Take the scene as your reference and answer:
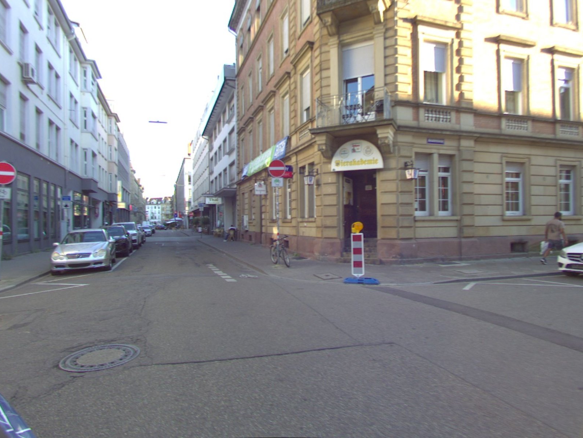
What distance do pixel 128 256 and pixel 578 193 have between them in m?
20.0

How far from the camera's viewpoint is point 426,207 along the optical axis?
12876 millimetres

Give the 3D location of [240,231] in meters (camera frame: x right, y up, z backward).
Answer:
(-3.86, -0.95, -27.55)

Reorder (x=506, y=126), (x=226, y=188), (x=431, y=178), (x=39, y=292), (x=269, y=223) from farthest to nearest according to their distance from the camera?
(x=226, y=188) → (x=269, y=223) → (x=506, y=126) → (x=431, y=178) → (x=39, y=292)

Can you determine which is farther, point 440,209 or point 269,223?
point 269,223

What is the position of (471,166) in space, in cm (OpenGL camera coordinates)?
(638, 179, -1306)

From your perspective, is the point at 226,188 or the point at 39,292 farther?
the point at 226,188

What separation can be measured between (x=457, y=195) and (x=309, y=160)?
218 inches

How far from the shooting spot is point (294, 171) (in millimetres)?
15778

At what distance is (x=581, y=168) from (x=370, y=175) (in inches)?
350

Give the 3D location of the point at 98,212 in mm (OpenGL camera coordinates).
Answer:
(-20811, 633, -38673)

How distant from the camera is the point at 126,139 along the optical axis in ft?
219

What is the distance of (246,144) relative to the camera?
2561 centimetres

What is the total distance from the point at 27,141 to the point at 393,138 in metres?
17.5

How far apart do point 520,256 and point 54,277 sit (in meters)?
16.2

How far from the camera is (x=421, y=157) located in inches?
505

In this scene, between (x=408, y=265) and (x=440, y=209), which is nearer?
(x=408, y=265)

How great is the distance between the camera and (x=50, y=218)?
2109 centimetres

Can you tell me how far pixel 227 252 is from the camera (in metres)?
19.6

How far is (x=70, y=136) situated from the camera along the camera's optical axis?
2576 centimetres

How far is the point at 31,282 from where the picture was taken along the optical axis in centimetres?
1021

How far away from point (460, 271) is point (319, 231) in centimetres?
477

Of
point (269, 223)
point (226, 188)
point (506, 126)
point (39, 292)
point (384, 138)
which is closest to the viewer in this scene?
point (39, 292)
